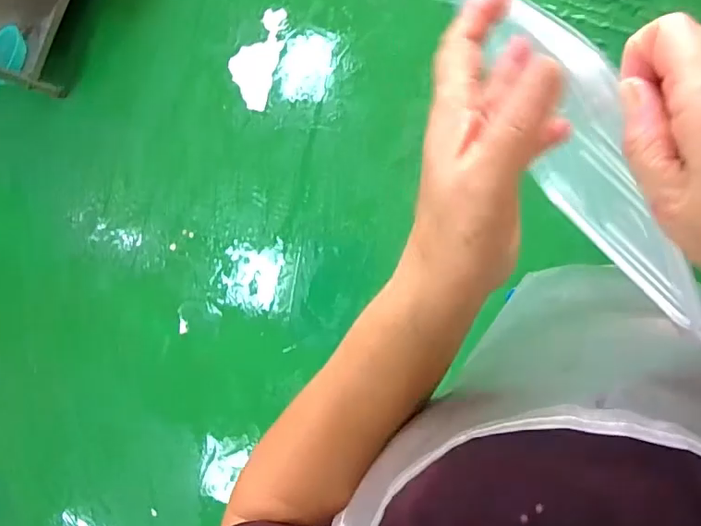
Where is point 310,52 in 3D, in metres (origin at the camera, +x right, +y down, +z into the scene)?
(-0.132, -0.552, 1.460)

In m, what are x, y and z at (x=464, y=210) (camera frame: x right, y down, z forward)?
(0.043, -0.020, 0.210)

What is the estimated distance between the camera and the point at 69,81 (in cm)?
175.4

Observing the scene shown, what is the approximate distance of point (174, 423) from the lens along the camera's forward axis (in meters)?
1.639

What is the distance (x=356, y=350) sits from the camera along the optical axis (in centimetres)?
26.4

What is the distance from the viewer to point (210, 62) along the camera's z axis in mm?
1581

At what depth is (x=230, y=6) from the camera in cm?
154.1

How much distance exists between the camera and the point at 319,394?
11.17 inches

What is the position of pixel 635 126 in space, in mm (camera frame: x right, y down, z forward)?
(99, -49, 179)

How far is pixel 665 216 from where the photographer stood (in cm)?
17.6

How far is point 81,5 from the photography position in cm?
164.7

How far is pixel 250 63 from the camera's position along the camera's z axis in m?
1.516
